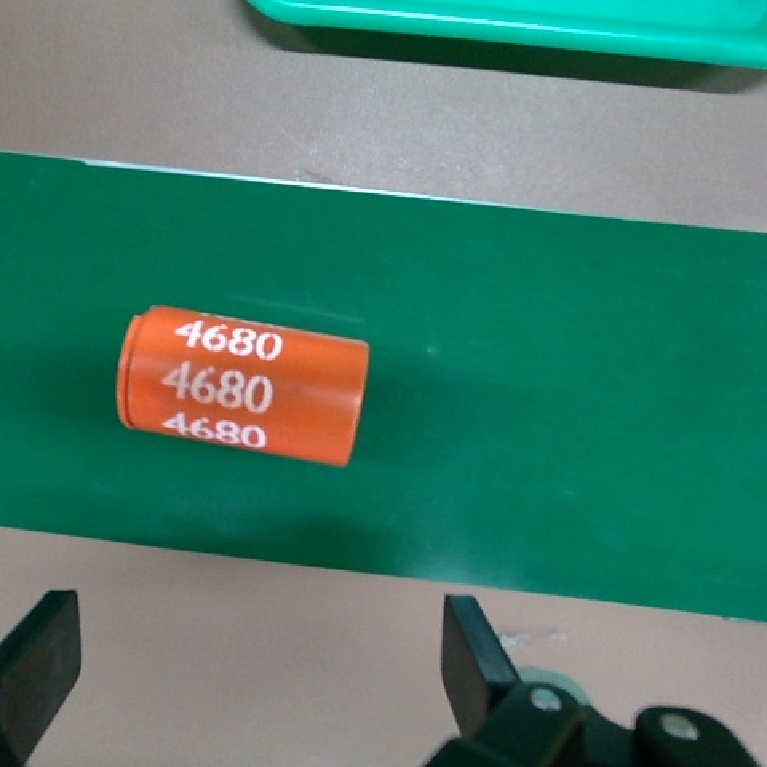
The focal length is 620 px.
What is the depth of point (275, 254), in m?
0.229
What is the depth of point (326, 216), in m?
0.225
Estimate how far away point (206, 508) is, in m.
0.248
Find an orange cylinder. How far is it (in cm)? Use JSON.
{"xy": [245, 384], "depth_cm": 18.8}
